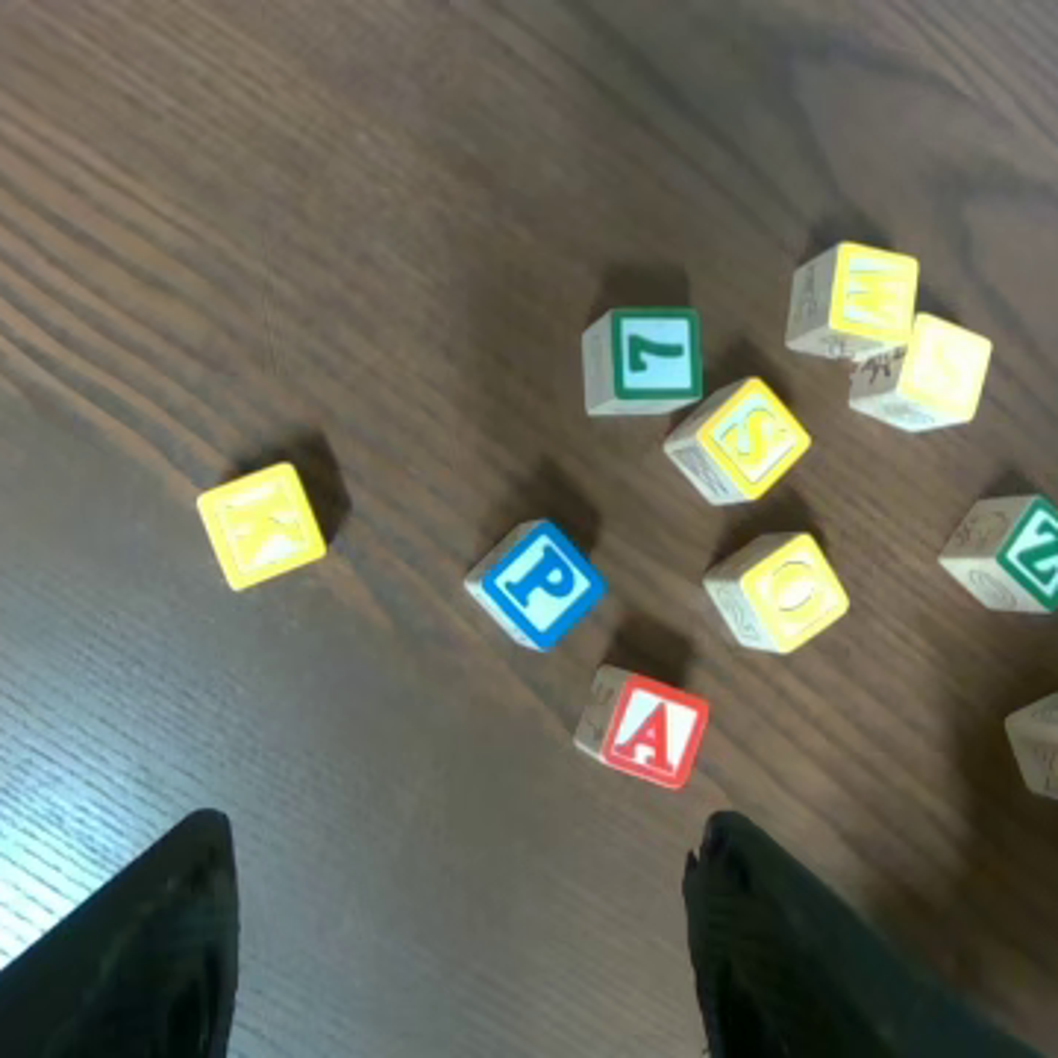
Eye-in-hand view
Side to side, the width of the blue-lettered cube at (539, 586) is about 3.4cm.
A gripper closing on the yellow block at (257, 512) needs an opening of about 3.1cm.
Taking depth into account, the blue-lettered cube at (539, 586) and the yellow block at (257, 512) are 8.8cm apart.
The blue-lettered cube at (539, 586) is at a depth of 29.5cm.
